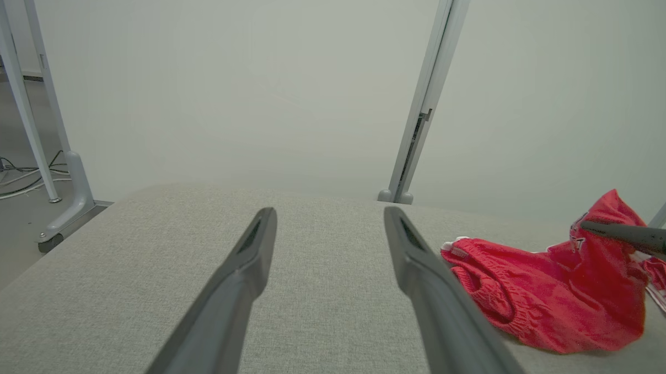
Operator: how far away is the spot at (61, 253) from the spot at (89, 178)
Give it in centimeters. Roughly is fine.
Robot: Around 70cm.
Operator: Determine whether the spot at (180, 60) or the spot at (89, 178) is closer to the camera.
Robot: The spot at (180, 60).
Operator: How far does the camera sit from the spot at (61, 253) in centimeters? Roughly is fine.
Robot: Around 30cm.
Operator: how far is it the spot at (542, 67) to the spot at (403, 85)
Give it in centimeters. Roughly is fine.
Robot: Around 38cm.
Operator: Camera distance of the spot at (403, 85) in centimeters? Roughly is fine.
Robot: Around 73cm.
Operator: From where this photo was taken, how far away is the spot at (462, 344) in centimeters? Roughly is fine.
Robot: Around 6cm.
